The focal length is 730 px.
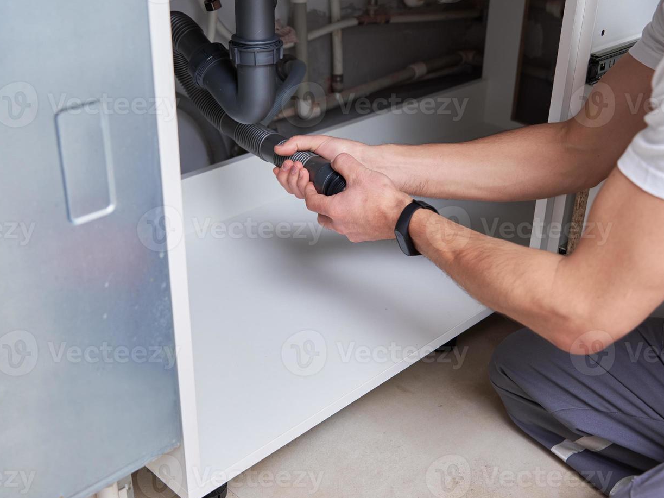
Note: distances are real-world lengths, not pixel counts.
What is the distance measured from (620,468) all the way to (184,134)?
101cm

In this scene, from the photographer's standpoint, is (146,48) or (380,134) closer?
(146,48)

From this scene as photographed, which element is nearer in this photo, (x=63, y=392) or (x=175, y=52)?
(x=63, y=392)

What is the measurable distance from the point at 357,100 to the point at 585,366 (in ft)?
3.07

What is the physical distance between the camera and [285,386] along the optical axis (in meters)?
1.12

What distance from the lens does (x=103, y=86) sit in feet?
2.15

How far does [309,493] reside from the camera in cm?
109

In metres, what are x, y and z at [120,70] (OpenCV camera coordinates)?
(-0.19, -0.16, 0.66)

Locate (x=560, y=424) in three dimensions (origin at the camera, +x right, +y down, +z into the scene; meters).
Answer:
(0.36, 0.28, 1.16)

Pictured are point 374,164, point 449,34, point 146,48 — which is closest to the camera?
point 146,48

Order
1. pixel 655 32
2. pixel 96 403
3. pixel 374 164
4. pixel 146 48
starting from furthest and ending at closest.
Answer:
pixel 374 164, pixel 655 32, pixel 96 403, pixel 146 48

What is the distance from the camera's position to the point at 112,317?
75cm

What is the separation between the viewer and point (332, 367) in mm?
1159

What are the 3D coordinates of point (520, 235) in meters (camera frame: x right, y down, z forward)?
(0.39, -0.03, 1.50)

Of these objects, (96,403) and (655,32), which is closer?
(96,403)

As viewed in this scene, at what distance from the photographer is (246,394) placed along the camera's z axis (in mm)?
1103

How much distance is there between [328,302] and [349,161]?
1.25ft

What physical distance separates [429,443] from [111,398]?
1.90 ft

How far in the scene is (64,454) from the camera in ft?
2.57

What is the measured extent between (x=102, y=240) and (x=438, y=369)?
0.81 metres

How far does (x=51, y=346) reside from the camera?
2.34 ft

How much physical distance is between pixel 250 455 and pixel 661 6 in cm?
80

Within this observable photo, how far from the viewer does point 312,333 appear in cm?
122
